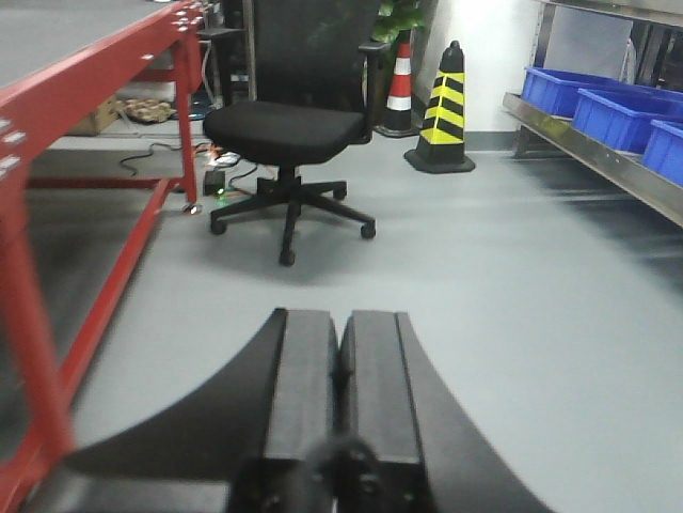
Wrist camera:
How far away from the viewer does the point at (254, 222) sit? (Unit: meters)

2.18 m

How far away from the viewer does the point at (524, 390) sit? (Unit: meters)

1.36 m

How far away from the viewer does the point at (378, 375) sit? (Unit: meters)

0.10 m

How far away from the viewer does the point at (619, 404) sit? (Unit: meters)

1.33 m

How far away from the viewer does the point at (512, 73) sit? (Unit: meters)

2.96 m

How far away from the viewer does the point at (447, 336) sit? (Unit: meters)

1.55 m

